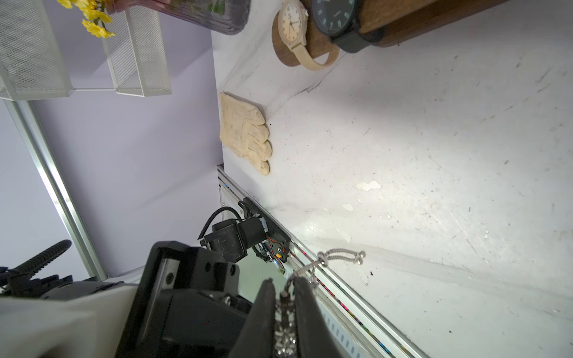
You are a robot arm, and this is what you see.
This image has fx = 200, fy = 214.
Input: In which horizontal direction in the image must the black watch near 335,14 be moved to line up with the gripper?
Output: left
Input: Getting the beige glove near 245,130 to the black watch near 335,14 means moving it which way on screen, right or left?
Output: right
Input: Tell me if the beige glove near 245,130 is up or down from the black watch near 335,14 in this photo.
Output: down
Input: For the beige glove near 245,130 to reach the black watch near 335,14, which depth direction relative to the camera is needed: farther or closer?
Output: closer
